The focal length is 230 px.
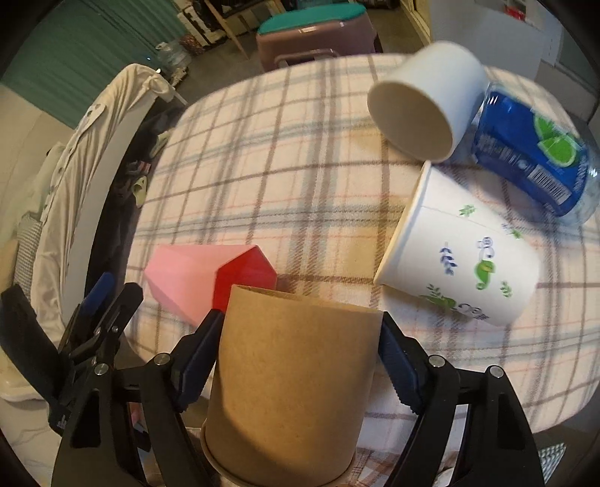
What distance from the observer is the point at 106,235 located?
121.3 cm

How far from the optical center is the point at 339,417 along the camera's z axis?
7.3cm

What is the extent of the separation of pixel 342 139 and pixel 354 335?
0.168 meters

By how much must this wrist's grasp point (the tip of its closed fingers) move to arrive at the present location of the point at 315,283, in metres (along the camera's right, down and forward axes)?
(0.010, -0.014, 0.033)

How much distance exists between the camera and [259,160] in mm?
210

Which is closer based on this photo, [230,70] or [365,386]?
[365,386]

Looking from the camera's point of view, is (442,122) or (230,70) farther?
(230,70)

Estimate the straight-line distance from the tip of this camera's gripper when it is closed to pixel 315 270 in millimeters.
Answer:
43

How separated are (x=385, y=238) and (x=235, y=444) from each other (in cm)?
15.0

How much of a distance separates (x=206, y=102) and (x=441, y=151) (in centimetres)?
33.7

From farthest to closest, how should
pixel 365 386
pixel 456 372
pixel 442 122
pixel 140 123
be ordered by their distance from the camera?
1. pixel 140 123
2. pixel 442 122
3. pixel 365 386
4. pixel 456 372

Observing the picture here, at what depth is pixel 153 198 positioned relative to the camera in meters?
0.266

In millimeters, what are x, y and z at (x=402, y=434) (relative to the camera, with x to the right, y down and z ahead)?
(72, 128, 111)

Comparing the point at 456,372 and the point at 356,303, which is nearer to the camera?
the point at 456,372

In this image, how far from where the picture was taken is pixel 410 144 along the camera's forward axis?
14.7 centimetres

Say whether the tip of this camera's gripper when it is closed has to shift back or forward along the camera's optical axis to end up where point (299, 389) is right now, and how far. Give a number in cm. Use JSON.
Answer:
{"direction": "back", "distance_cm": 6.0}

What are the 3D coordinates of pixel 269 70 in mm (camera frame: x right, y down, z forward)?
(-91, -540, 530)

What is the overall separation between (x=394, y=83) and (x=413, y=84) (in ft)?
0.043

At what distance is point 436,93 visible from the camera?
0.309ft

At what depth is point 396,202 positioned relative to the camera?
0.156m

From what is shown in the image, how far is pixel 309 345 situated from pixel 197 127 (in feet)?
1.058

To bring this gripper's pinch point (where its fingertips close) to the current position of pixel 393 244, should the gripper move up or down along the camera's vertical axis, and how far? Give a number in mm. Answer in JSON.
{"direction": "up", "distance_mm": 39}

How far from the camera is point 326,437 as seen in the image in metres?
0.069

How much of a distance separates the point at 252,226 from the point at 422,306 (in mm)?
146

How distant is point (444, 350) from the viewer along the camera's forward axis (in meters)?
0.120

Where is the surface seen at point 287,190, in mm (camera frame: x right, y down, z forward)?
(-10, -51, 190)

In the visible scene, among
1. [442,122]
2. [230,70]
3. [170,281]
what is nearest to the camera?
[442,122]
